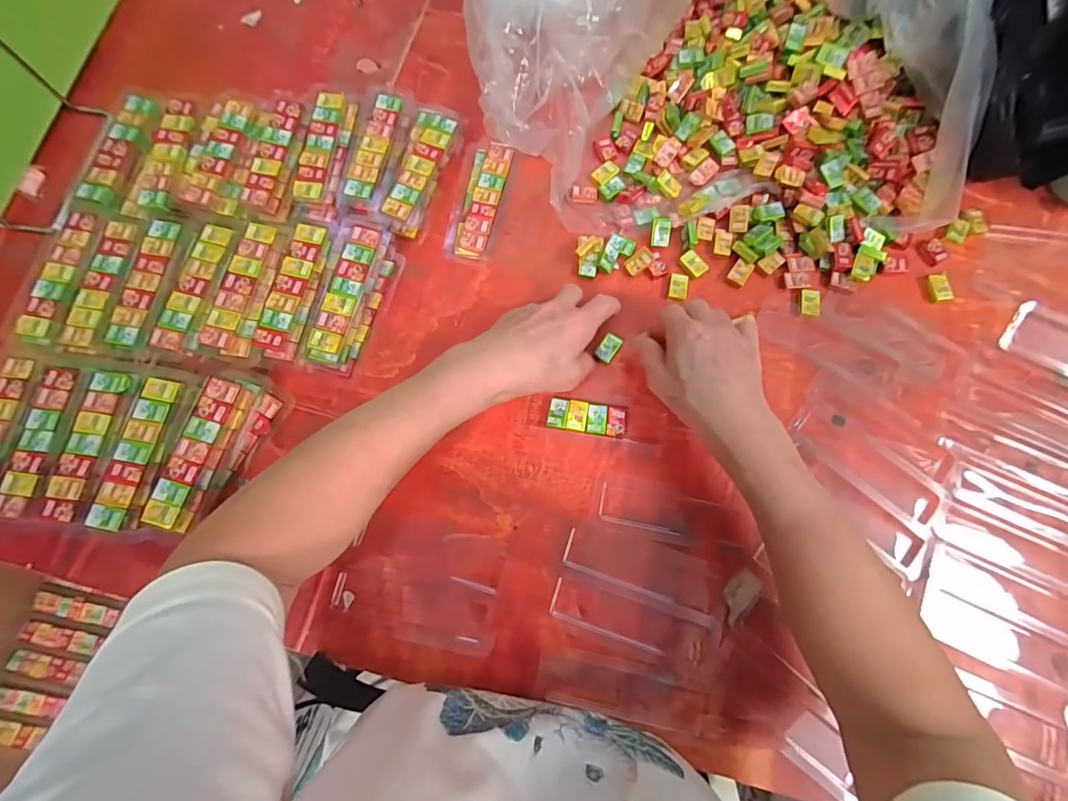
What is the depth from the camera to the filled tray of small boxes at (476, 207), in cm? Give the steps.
Opposite edges: (500, 143), (462, 258)
Physical size parallel to the image plane ≈ 12.0 cm
Apparent size = √((500 - 462)² + (258 - 143)²) = 121 px
Focal length ≈ 450 px
Depth = focal length × physical size / apparent size = 450 × 12.0 / 121 = 44.6 cm
